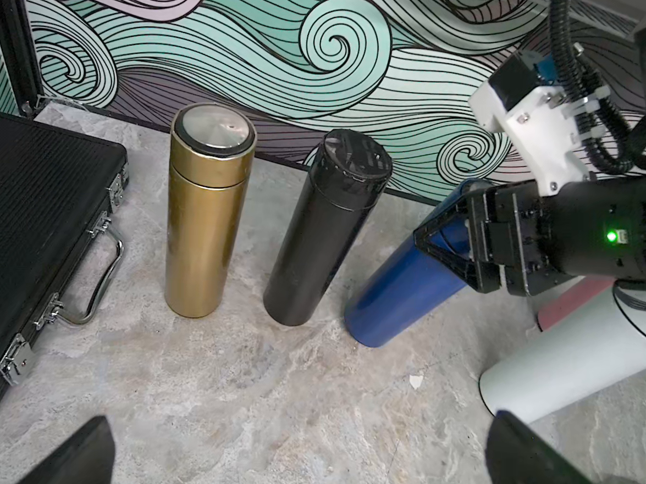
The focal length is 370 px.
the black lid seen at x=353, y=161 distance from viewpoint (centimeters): 29.1
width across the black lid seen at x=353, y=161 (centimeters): 5.9
